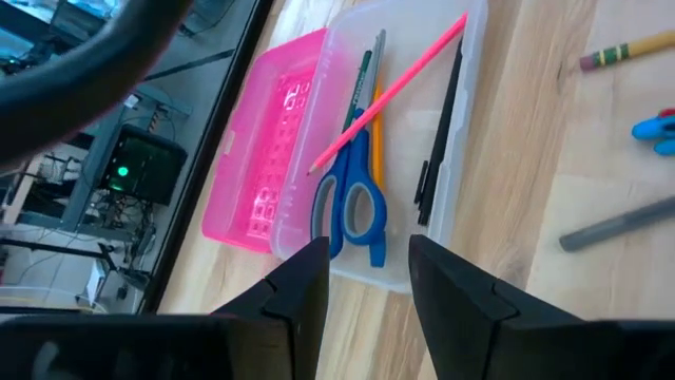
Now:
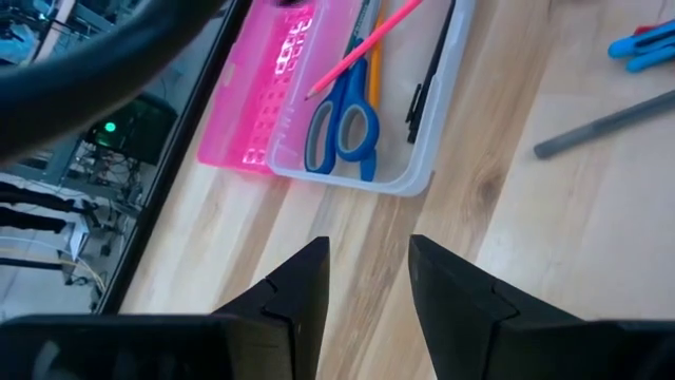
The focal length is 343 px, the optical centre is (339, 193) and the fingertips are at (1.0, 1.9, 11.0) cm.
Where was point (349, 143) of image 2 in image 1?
[356, 224]
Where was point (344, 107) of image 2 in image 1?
[347, 184]
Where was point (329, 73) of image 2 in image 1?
[330, 148]
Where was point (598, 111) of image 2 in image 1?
[627, 197]
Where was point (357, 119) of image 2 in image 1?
[362, 198]
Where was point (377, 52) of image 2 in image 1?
[378, 122]
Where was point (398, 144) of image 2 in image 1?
[408, 226]
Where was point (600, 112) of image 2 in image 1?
[630, 199]
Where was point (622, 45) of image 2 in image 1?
[647, 127]
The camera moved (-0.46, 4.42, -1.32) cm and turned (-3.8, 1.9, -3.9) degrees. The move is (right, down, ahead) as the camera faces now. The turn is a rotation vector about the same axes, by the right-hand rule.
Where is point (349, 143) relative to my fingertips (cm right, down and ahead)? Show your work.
Match in image 1: (356, 224)
Lens distortion: small
Corrected for the turn = (356, 224) rotated by (3.8, -1.9, 3.9) degrees = (343, 202)
Shift in y = 202 - 143 = 59 px
Pixels from centre = 202 - 193 = 9 px
Depth = (focal length * move down - pixels from centre * move ahead) / shift = (343 * 4.42 - 9 * (-1.32)) / 59 = (1516.06 - (-11.88)) / 59 = 1527.94 / 59 = 25.9 cm
Right of the camera = (x - centre x) * depth / focal length = (349 - 339) * 25.9 / 343 = 0.8 cm
Down from the camera = (y - centre y) * depth / focal length = (143 - 193) * 25.9 / 343 = -3.8 cm
From the fingertips = (right, down, depth) - fingertips = (0.8, -3.8, 25.9) - (1.0, 1.9, 11.0) = (-0.2, -5.7, 14.9) cm
Between the fingers? no
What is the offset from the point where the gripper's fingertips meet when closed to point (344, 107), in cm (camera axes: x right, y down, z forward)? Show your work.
Match in image 1: (347, 184)
Lens distortion: small
Corrected for the turn = (347, 184) rotated by (3.8, -1.9, 3.9) degrees = (337, 161)
Shift in y = 161 - 107 = 54 px
Pixels from centre = 161 - 193 = -32 px
Depth = (focal length * move down - pixels from centre * move ahead) / shift = (343 * 4.42 - (-32) * (-1.32)) / 54 = (1516.06 - 42.24) / 54 = 1473.82 / 54 = 27.3 cm
Right of the camera = (x - centre x) * depth / focal length = (344 - 339) * 27.3 / 343 = 0.4 cm
Down from the camera = (y - centre y) * depth / focal length = (107 - 193) * 27.3 / 343 = -6.8 cm
From the fingertips = (right, down, depth) - fingertips = (0.4, -6.8, 27.3) - (1.0, 1.9, 11.0) = (-0.6, -8.7, 16.3) cm
Between the fingers? no
